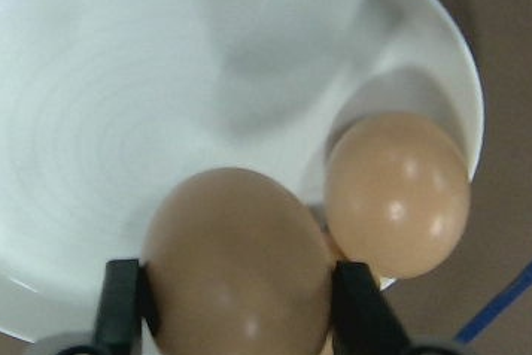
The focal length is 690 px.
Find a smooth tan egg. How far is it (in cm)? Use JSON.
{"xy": [398, 182], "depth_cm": 19.3}
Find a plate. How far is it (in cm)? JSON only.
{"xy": [127, 48], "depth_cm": 19.6}
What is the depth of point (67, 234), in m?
0.244
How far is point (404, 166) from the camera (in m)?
0.192
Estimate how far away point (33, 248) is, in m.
0.248
